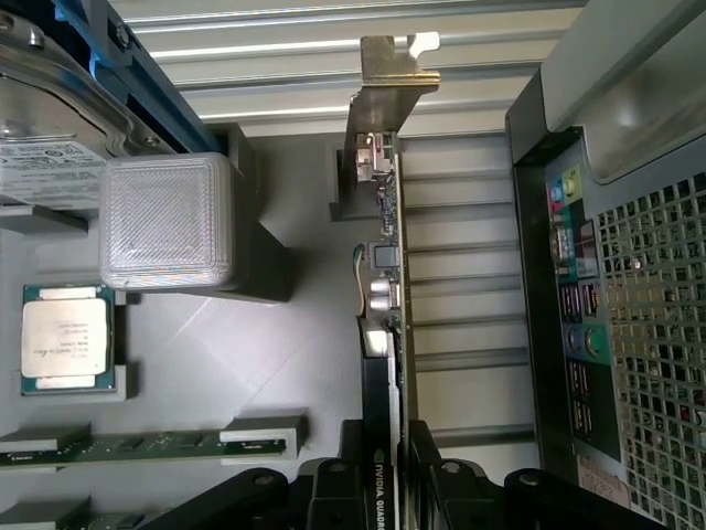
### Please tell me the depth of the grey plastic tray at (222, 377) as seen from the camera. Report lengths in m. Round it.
Approximately 0.22m

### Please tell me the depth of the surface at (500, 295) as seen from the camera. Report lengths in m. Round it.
Approximately 0.23m

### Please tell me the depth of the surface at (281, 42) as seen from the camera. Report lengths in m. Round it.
Approximately 0.25m

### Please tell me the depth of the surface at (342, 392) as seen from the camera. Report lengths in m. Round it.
Approximately 0.22m

